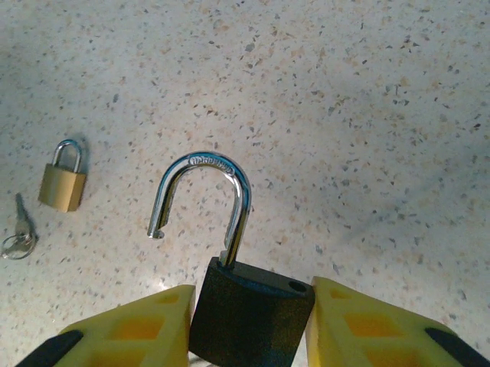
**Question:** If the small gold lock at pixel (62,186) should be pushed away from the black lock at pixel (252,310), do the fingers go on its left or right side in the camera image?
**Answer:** Right.

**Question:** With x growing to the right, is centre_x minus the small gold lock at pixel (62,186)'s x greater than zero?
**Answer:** Yes.

